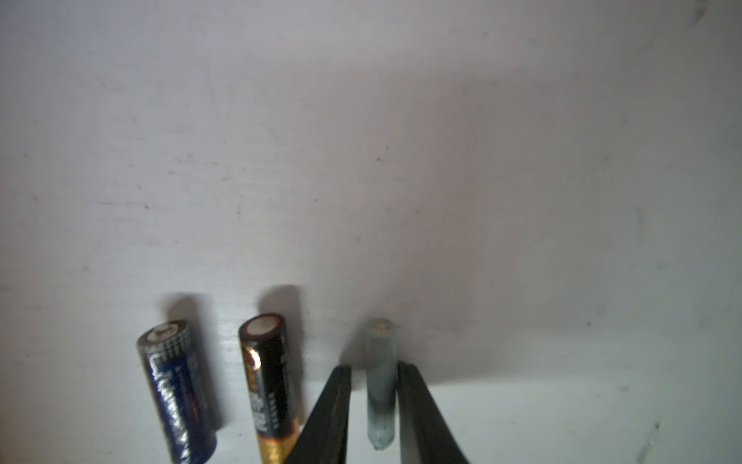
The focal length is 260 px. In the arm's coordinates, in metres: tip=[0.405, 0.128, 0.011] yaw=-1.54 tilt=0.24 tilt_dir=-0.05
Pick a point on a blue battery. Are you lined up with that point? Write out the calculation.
Blue battery: pixel (177, 393)
Where the gripper would land: (371, 378)
Error right in the picture ~ -0.061 m
Error up in the picture ~ 0.005 m, after correcting for the viewing angle (in raw pixels, the point is below the landing spot)
Picture right, in the arm's axes = (cos(yaw), sin(yaw)) = (cos(-1.54), sin(-1.54)) = (0.031, -1.000)
Picture up, in the arm's axes = (-sin(yaw), cos(yaw)) = (1.000, 0.031)
Move = error right * picture right + error up * picture up = -0.061 * (0.031, -1.000) + 0.005 * (1.000, 0.031) = (0.003, 0.061) m
Goal = tip + move = (0.405, 0.128) + (0.003, 0.061) = (0.408, 0.189) m
Length of the move = sqrt(0.003**2 + 0.061**2) = 0.061 m
Lined up (within 0.02 m)? 0.061 >= 0.02, so no
